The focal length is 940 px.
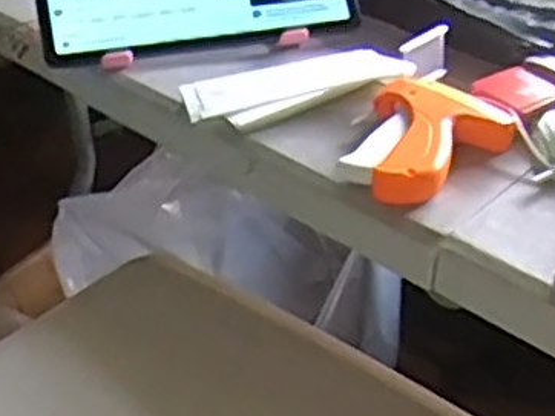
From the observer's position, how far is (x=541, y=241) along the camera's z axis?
20.86 inches

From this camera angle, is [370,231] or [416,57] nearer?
[370,231]

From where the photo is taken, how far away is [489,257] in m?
0.528

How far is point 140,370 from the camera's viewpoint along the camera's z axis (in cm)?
57.7

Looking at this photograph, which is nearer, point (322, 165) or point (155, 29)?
point (322, 165)

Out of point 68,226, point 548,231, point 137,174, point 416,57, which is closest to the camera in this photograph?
point 548,231

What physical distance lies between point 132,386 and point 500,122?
0.283m

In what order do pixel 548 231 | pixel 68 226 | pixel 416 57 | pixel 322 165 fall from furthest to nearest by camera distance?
pixel 68 226, pixel 416 57, pixel 322 165, pixel 548 231

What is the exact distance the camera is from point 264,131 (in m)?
0.638

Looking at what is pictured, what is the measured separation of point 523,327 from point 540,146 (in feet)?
0.450

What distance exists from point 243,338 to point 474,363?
34.3 centimetres

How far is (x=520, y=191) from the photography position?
577mm

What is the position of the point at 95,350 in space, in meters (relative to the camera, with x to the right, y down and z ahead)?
(-0.109, 0.086, 0.588)

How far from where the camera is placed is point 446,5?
0.728 meters

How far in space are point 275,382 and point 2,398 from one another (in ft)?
0.510

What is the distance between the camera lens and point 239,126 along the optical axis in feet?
2.120

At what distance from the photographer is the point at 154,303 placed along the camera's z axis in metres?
0.619

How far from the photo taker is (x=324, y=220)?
23.55 inches

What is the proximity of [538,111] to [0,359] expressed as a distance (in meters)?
0.380

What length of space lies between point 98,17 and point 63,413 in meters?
0.310

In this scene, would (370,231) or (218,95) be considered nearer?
(370,231)

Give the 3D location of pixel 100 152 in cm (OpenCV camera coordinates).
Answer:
(-22.0, -7.0, 120.4)

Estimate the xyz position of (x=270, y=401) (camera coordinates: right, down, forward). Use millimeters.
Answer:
(-3, 112, 556)
